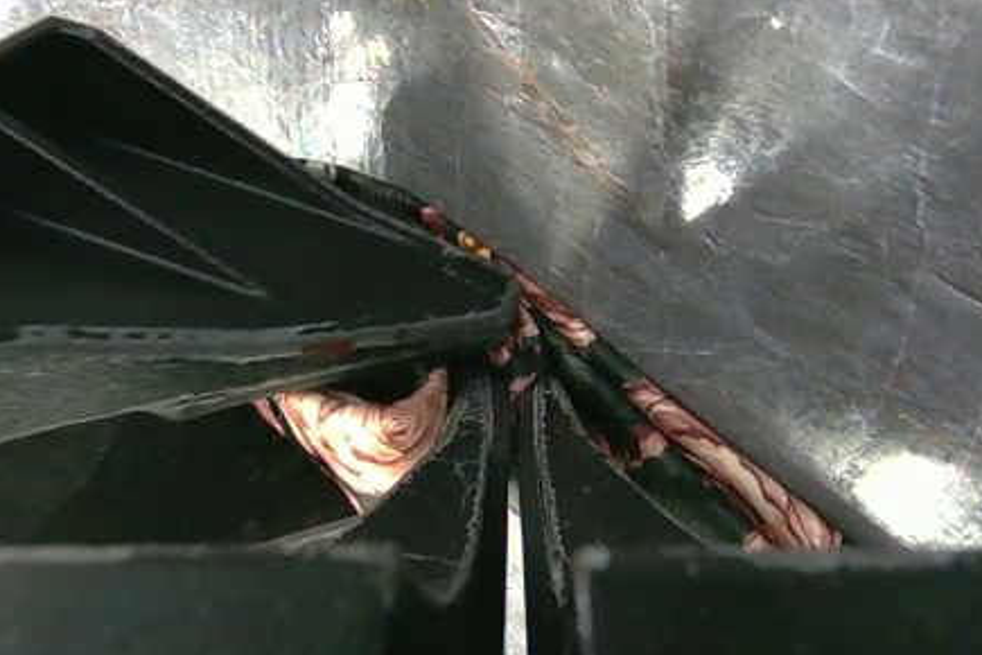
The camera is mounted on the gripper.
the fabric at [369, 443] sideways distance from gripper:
left by 2 cm
